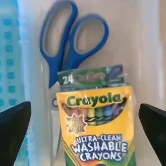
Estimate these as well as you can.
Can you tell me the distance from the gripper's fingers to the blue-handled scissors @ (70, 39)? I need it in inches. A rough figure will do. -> Something like 4 inches.
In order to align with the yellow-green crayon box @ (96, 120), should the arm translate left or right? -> That's right.
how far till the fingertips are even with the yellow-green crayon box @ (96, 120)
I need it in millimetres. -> 26 millimetres more.
